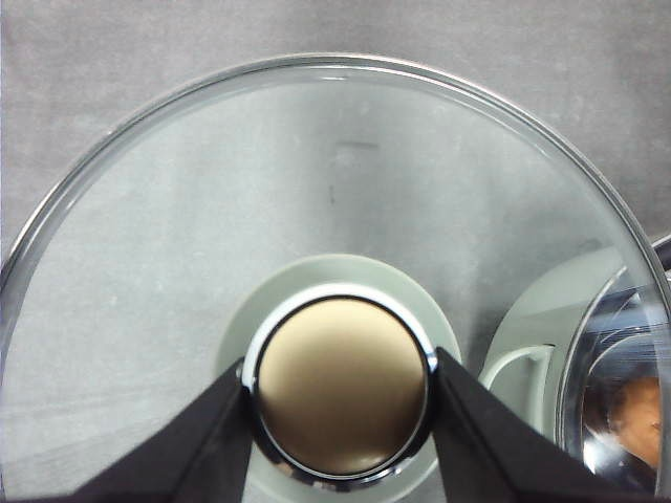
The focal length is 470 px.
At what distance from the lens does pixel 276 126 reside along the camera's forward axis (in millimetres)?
417

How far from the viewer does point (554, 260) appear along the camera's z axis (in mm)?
395

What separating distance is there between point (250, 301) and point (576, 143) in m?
0.389

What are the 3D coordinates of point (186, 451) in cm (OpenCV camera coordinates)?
(-2.6, 3.2, 7.6)

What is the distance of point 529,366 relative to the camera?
0.259m

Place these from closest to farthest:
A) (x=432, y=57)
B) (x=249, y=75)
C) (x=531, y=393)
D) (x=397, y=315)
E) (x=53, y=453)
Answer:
(x=397, y=315) < (x=249, y=75) < (x=531, y=393) < (x=53, y=453) < (x=432, y=57)

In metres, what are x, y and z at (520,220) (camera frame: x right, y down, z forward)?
(0.145, -0.025, 0.404)

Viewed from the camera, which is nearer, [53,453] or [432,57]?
[53,453]

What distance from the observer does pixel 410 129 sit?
42.0 centimetres

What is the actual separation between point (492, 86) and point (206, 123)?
25.6 cm

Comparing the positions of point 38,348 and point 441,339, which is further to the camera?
point 38,348

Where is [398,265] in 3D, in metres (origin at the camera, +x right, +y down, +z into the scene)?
(0.041, 0.012, 0.393)

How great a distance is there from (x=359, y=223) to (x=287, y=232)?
60 mm

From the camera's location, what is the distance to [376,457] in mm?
98

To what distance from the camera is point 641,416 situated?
0.285 metres

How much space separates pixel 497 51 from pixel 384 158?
0.487 feet

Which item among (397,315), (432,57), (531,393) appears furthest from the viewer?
(432,57)

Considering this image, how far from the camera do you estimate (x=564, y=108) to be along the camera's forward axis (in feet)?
1.399

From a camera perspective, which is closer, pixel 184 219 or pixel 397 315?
pixel 397 315

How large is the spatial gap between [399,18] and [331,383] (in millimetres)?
423

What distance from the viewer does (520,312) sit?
317mm

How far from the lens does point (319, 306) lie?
10.4 cm

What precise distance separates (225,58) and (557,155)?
348 millimetres
